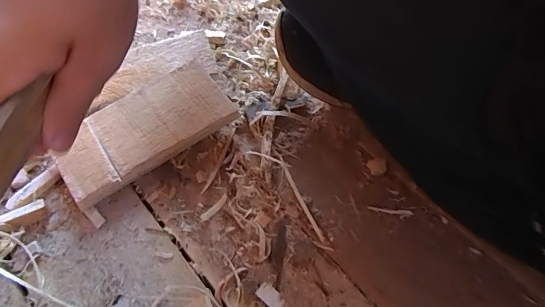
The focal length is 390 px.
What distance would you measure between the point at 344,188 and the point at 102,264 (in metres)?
0.17

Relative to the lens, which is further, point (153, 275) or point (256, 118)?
point (256, 118)

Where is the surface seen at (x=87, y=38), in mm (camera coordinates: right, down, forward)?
(-87, -54, 185)

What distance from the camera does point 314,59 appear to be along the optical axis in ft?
0.98

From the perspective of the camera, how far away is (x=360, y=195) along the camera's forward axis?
28.8cm

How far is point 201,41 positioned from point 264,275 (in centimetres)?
20.1

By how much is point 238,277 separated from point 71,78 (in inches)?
5.88

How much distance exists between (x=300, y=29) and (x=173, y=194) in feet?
0.51

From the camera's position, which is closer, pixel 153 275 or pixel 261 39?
pixel 153 275

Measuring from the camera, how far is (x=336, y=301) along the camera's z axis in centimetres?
24.6

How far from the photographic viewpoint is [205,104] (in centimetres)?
29.7

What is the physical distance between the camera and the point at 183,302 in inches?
9.39

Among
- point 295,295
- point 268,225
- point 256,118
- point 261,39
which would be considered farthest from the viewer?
point 261,39

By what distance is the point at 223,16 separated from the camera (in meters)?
0.39

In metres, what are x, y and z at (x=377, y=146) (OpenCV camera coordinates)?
(0.082, -0.005, 0.312)

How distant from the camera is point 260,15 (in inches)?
15.05

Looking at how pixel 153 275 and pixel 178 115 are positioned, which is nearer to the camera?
pixel 153 275

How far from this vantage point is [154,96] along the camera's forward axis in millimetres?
297

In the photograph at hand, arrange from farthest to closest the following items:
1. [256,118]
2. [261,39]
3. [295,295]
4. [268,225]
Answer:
[261,39] > [256,118] > [268,225] > [295,295]

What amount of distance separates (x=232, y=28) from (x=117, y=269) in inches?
9.58

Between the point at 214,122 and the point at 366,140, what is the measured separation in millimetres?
121

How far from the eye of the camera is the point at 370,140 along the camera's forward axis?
317mm

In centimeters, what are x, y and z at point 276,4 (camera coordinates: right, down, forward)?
(0.4, -14.6, 39.2)
